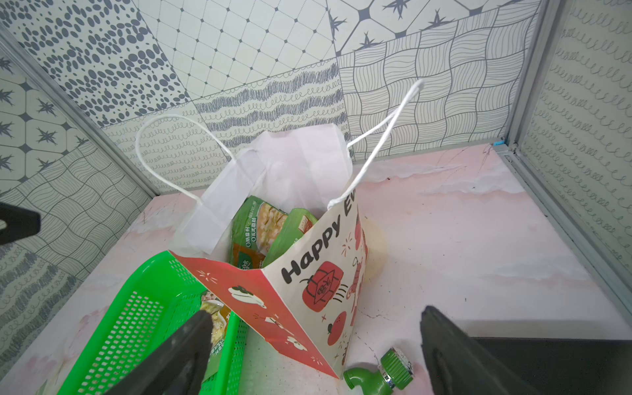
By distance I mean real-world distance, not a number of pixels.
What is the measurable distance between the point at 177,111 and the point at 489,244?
81.2 centimetres

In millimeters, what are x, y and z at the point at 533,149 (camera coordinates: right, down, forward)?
(515, -94, 515)

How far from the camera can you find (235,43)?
511mm

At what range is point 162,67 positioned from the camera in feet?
1.871

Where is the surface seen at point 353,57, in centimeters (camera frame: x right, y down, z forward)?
(9.0, -28.5, 49.9)

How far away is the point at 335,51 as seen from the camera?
0.496 meters

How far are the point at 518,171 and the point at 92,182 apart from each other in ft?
3.901

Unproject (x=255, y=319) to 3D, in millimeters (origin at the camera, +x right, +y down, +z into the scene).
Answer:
(-69, 140, 264)

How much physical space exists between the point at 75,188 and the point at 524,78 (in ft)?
3.996

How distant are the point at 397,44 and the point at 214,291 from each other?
1.783 ft

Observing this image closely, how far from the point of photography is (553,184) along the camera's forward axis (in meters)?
0.470

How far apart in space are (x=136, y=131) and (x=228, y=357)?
2.427 ft

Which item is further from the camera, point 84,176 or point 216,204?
point 84,176

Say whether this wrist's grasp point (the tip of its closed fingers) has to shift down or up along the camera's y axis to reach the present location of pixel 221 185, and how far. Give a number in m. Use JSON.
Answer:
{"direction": "up", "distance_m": 0.060}

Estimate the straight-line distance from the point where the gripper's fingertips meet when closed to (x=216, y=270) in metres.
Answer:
0.121

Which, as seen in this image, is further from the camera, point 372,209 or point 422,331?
point 372,209

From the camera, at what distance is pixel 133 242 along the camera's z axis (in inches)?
27.16

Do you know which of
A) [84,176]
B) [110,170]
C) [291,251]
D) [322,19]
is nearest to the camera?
[291,251]

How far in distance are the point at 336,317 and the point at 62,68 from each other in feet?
3.022

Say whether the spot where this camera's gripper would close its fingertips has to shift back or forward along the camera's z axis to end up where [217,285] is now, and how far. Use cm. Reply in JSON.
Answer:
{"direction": "forward", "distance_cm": 11.8}

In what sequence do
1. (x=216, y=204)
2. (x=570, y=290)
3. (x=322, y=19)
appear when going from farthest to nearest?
(x=322, y=19) > (x=570, y=290) > (x=216, y=204)

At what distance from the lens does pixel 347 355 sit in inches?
12.95

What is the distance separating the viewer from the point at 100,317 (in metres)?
0.512

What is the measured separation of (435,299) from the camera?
1.144 ft

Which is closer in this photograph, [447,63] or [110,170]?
[447,63]

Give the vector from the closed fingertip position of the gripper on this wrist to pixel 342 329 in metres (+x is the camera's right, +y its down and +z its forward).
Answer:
(0.035, 0.104, 0.173)

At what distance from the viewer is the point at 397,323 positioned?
1.117ft
